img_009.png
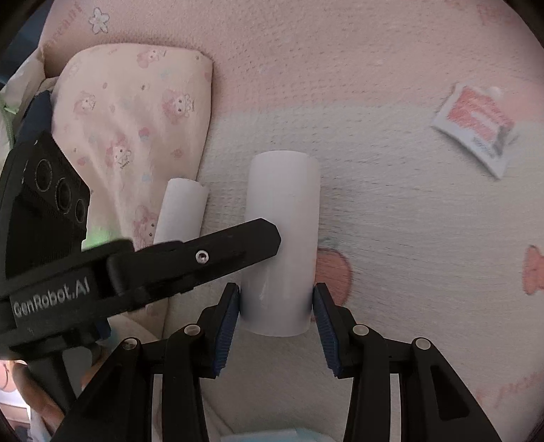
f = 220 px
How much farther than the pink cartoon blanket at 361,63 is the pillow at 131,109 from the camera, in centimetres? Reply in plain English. The depth of the pillow at 131,109 minus the depth of the pink cartoon blanket at 361,63 comes out to 3.8 centimetres.
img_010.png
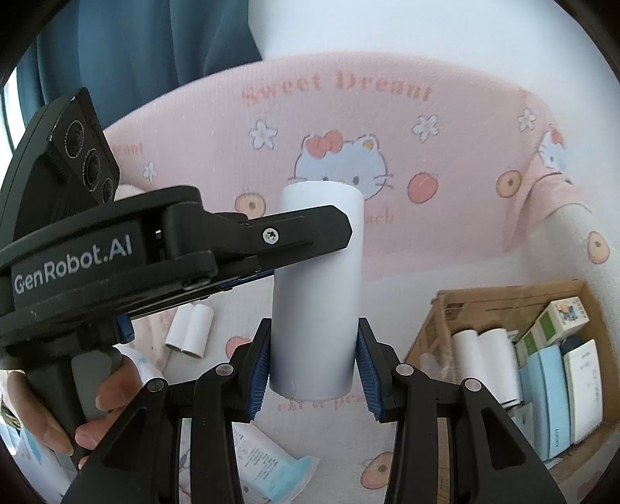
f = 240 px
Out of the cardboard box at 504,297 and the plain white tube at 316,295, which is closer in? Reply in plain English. In the depth comparison of the cardboard box at 504,297 and the plain white tube at 316,295, the closer one is the plain white tube.
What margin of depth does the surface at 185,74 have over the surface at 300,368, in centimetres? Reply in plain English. The depth gap between the surface at 300,368 and the farther surface at 185,74 is 23.2 centimetres.
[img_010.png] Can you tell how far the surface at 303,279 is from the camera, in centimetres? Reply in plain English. The distance from the camera to the surface at 303,279 is 9.6 centimetres.
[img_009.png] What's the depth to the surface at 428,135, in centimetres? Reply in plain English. The distance from the camera to the surface at 428,135 is 12.5 centimetres.
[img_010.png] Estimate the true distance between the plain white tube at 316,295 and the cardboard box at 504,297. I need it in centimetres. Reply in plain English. As the crow flies, the plain white tube at 316,295 to the cardboard box at 504,297 is 27.0 centimetres.
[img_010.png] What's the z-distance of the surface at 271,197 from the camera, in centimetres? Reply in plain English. The surface at 271,197 has a depth from the camera of 45.4 centimetres.
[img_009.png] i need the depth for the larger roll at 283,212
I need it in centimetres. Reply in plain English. The image puts the larger roll at 283,212 at a depth of 10.8 centimetres.
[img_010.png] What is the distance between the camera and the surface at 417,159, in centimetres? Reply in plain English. The estimated depth of the surface at 417,159 from the camera is 38.6 centimetres.
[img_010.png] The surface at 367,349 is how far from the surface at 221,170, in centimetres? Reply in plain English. The Euclidean distance from the surface at 221,170 to the surface at 367,349 measures 43.8 centimetres.
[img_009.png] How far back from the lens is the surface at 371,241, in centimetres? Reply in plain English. The surface at 371,241 lies at roughly 13.6 centimetres from the camera.
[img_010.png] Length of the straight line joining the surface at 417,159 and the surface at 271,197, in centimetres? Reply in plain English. The 3D distance between the surface at 417,159 and the surface at 271,197 comes to 29.2 centimetres.
